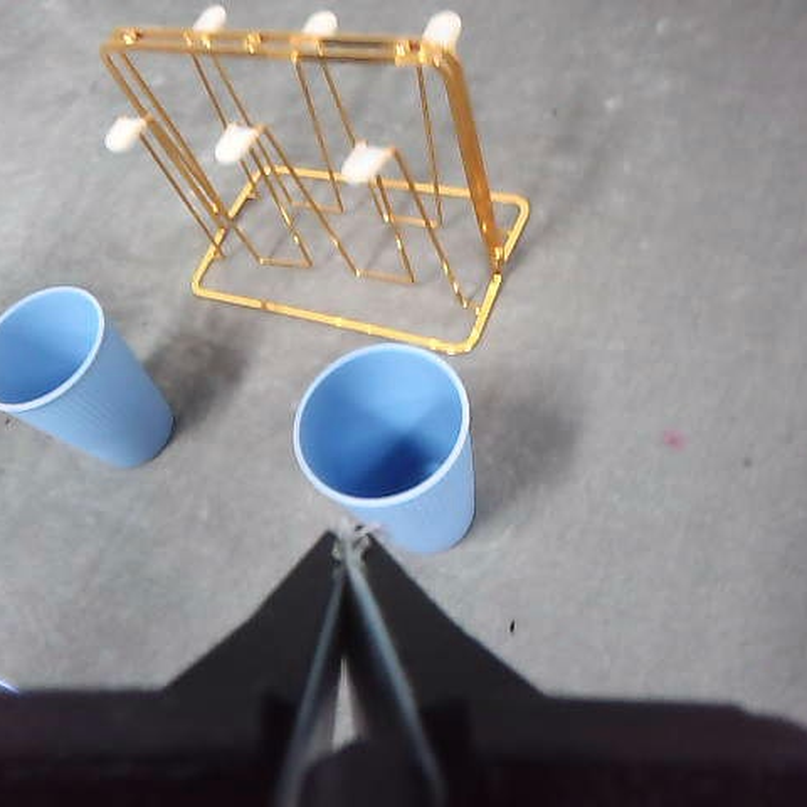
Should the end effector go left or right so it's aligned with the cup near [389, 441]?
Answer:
Right.
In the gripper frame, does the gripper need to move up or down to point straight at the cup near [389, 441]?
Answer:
Down.
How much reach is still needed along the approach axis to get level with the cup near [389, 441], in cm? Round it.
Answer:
26 cm.
